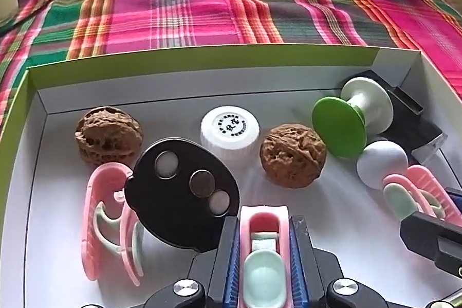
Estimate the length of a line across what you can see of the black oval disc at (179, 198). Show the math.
Actual size: about 3.9 cm
Opposite edges: (157, 237), (208, 150)
Apparent size = sqrt((208 - 157)^2 + (237 - 150)^2) = 101 px
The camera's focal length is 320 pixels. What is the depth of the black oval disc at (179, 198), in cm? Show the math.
Distance from the camera = focal length * actual size / apparent size = 320 * 3.9 / 101 = 12.4 cm
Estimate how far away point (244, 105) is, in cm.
17.6
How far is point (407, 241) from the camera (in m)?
0.125
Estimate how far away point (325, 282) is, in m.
0.081
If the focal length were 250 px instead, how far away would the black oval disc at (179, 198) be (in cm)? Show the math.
Distance from the camera = focal length * actual size / apparent size = 250 * 3.9 / 101 = 9.7 cm
